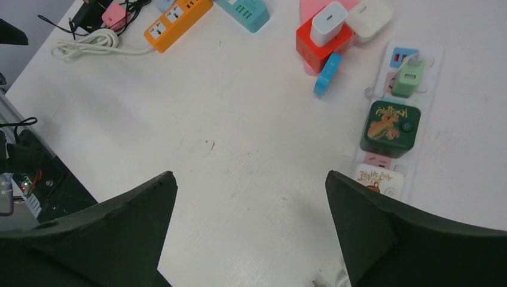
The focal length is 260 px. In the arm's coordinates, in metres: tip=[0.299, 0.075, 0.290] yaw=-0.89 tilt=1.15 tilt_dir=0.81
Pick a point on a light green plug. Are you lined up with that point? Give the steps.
Light green plug: at (407, 81)
Where the gripper would land if lowered vertically: (303, 198)
Offset right in the picture: about 0.150 m
Offset up in the picture: about 0.146 m
Picture right, in the arm's axes = (cos(yaw), sin(yaw)) = (cos(-0.89), sin(-0.89)) = (0.629, -0.777)
Picture up, in the arm's axes = (-sin(yaw), cos(yaw)) = (0.777, 0.629)
Move = offset right * picture right + offset up * picture up = 0.150 * (0.629, -0.777) + 0.146 * (0.777, 0.629) = (0.208, -0.025) m
Target = tip + move = (0.299, 0.075) + (0.208, -0.025) = (0.507, 0.050) m
Distance to move = sqrt(0.208^2 + (-0.025)^2) = 0.209 m
Lined up (within 0.02 m)? 0.209 >= 0.02, so no
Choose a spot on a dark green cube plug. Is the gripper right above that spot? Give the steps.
Dark green cube plug: at (388, 140)
Where the gripper would land if lowered vertically: (303, 198)
Offset right in the picture: about 0.114 m
Offset up in the picture: about 0.062 m
Picture right, in the arm's axes = (cos(yaw), sin(yaw)) = (cos(-0.89), sin(-0.89)) = (0.629, -0.777)
Picture up, in the arm's axes = (-sin(yaw), cos(yaw)) = (0.777, 0.629)
Move = offset right * picture right + offset up * picture up = 0.114 * (0.629, -0.777) + 0.062 * (0.777, 0.629) = (0.120, -0.050) m
Target = tip + move = (0.299, 0.075) + (0.120, -0.050) = (0.419, 0.025) m
Distance to move = sqrt(0.120^2 + (-0.050)^2) = 0.130 m
Lined up (within 0.02 m)? 0.130 >= 0.02, so no
